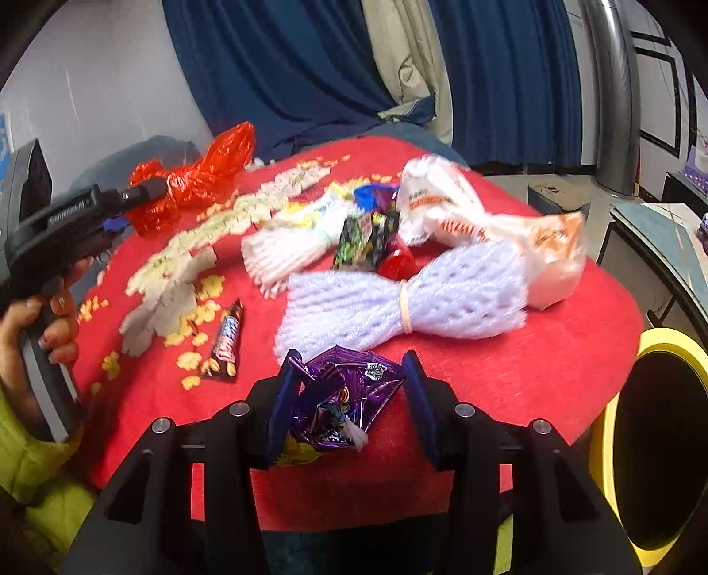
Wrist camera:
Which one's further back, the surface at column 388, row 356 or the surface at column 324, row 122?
the surface at column 324, row 122
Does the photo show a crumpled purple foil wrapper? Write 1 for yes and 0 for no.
1
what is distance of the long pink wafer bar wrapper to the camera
no long pink wafer bar wrapper visible
